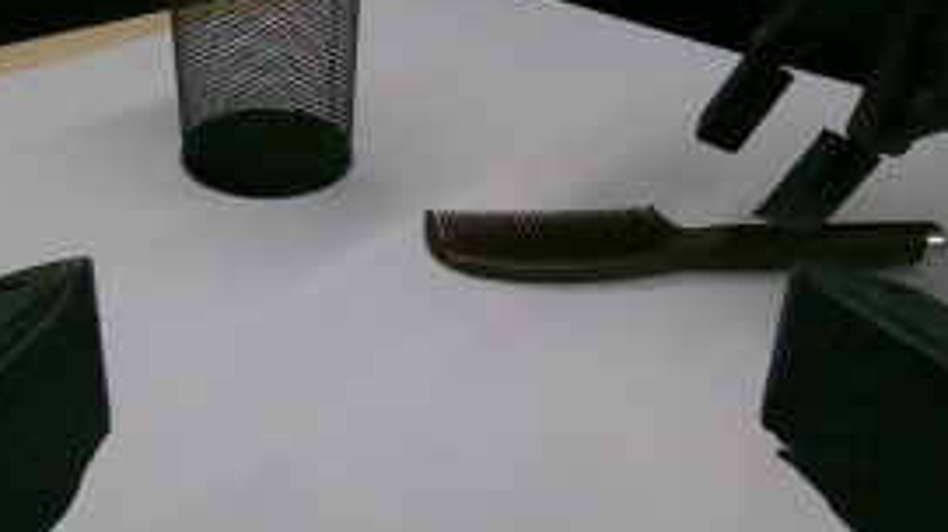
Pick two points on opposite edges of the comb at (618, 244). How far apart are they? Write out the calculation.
Real span ≈ 22.5 cm
Endpoints: (428, 248), (946, 238)
Apparent span = √((946 − 428)² + (248 − 238)²) = 518 px
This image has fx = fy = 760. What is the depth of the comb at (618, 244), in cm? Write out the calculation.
Depth = focal length × real span ÷ apparent span = 760 × 22.5 ÷ 518 = 33.0 cm
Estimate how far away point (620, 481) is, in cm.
22.8
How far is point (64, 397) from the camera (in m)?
0.09
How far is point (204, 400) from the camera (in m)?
0.24
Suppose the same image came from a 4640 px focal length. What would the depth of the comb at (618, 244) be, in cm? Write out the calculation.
Depth = focal length × real span ÷ apparent span = 4640 × 22.5 ÷ 518 = 201.5 cm
